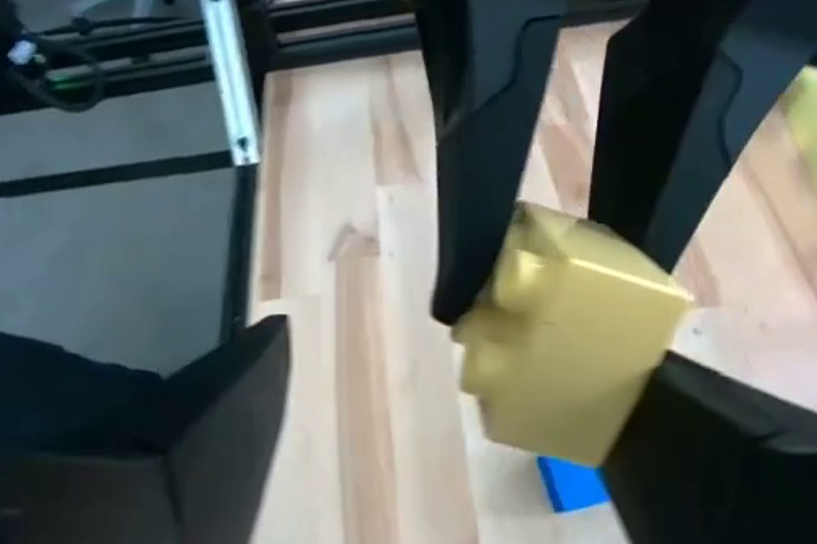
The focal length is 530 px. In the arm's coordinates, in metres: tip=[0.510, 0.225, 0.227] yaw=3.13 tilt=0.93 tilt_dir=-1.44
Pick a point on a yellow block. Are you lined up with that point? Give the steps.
Yellow block: at (563, 335)
Where the gripper would land, going straight down: (439, 341)
Error right in the image ≈ 0.019 m
Error up in the image ≈ -0.013 m
Image right, in the arm's axes = (cos(yaw), sin(yaw)) = (cos(3.13), sin(3.13)) = (-1.000, 0.012)
Image up, in the arm's axes = (-sin(yaw), cos(yaw)) = (-0.012, -1.000)
Move = error right × image right + error up × image up = 0.019 × (-1.000, 0.012) + (-0.013) × (-0.012, -1.000) = (-0.019, 0.013) m
Goal = tip + move = (0.510, 0.225) + (-0.019, 0.013) = (0.491, 0.238) m
Distance to move = √((-0.019)² + 0.013²) = 0.023 m
Lined up (within 0.02 m)? 0.023 ≥ 0.02, so no
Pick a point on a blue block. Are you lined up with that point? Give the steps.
Blue block: at (575, 488)
Where the gripper would land, going straight down: (439, 341)
Error right in the image ≈ 0.048 m
Error up in the image ≈ -0.002 m
Image right, in the arm's axes = (cos(yaw), sin(yaw)) = (cos(3.13), sin(3.13)) = (-1.000, 0.012)
Image up, in the arm's axes = (-sin(yaw), cos(yaw)) = (-0.012, -1.000)
Move = error right × image right + error up × image up = 0.048 × (-1.000, 0.012) + (-0.002) × (-0.012, -1.000) = (-0.048, 0.003) m
Goal = tip + move = (0.510, 0.225) + (-0.048, 0.003) = (0.462, 0.228) m
Distance to move = √((-0.048)² + 0.003²) = 0.048 m
Lined up (within 0.02 m)? 0.048 ≥ 0.02, so no
